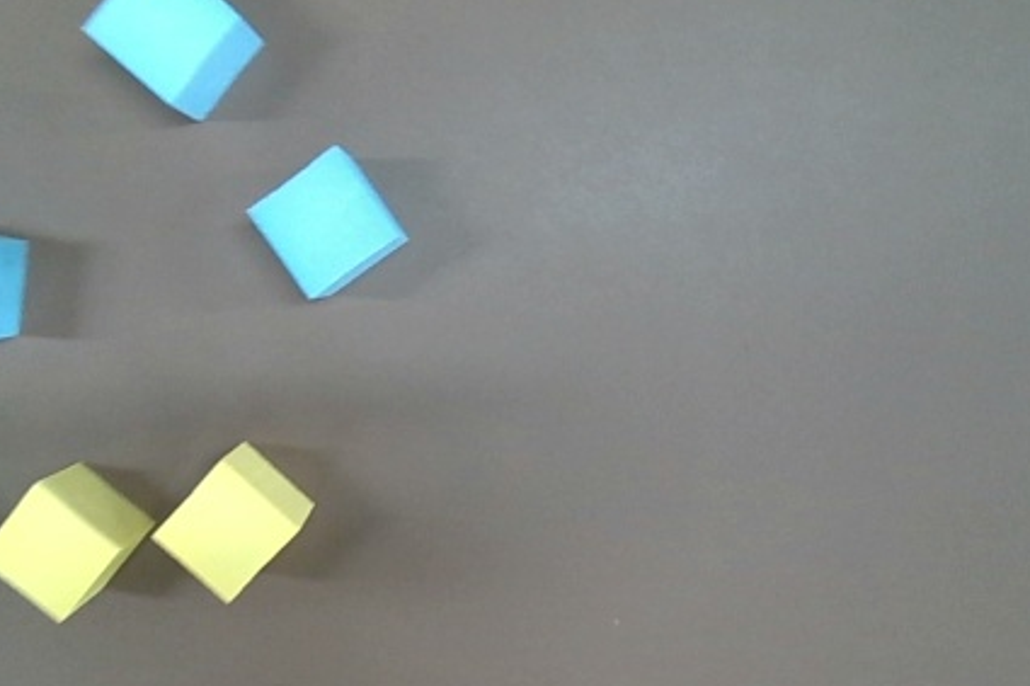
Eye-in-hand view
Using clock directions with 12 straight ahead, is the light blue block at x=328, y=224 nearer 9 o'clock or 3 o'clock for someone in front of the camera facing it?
3 o'clock.
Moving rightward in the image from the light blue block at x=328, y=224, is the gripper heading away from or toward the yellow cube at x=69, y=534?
Away from.
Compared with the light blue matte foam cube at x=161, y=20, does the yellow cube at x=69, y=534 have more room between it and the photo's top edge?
Yes.
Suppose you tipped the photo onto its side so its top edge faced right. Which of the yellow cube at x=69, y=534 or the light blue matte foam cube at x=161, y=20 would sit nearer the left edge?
The yellow cube.
